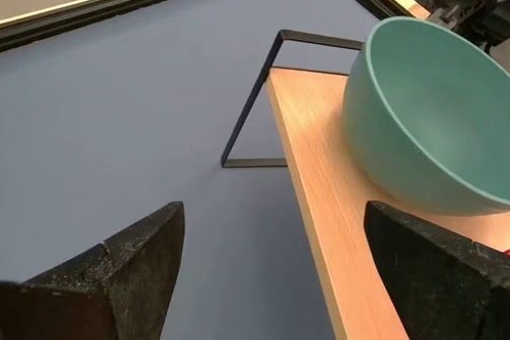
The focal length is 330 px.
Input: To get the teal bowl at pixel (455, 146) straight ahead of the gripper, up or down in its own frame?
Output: Down.
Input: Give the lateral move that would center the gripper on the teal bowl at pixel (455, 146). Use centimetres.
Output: Right: 16.1 cm.
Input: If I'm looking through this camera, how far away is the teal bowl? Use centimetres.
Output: 27.0 cm.
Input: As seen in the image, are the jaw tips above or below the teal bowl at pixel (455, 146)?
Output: Below.
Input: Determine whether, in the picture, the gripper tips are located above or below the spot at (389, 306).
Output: Above.
